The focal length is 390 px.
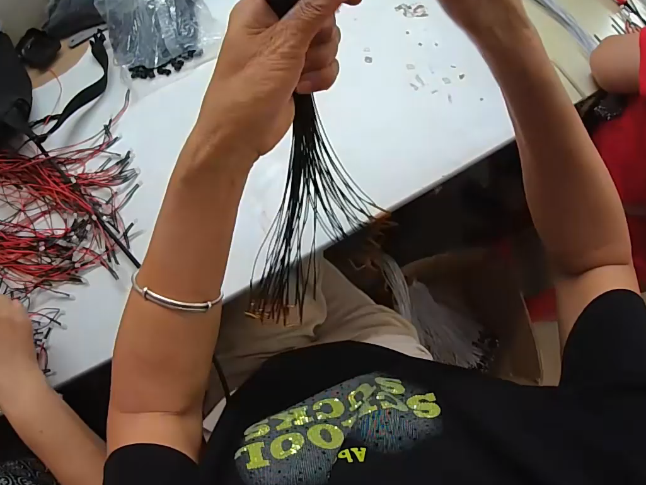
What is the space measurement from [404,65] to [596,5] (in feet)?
2.36

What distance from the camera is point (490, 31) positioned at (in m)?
0.17

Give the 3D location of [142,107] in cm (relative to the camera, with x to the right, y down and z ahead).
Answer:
(-22.9, -17.2, 43.5)

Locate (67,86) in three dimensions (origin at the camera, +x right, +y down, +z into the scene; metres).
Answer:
(-0.369, -0.224, 0.440)

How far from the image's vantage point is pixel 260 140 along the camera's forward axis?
21.6 cm

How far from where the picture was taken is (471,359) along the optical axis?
102.1cm

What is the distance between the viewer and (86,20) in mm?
461

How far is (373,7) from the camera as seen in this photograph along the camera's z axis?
487 mm

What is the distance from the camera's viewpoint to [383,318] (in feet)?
1.94

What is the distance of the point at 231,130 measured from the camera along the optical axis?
0.20 m

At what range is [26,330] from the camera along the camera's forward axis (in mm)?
278

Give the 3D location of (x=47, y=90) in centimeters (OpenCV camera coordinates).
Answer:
(-41.1, -22.6, 44.0)

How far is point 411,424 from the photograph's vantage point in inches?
9.45
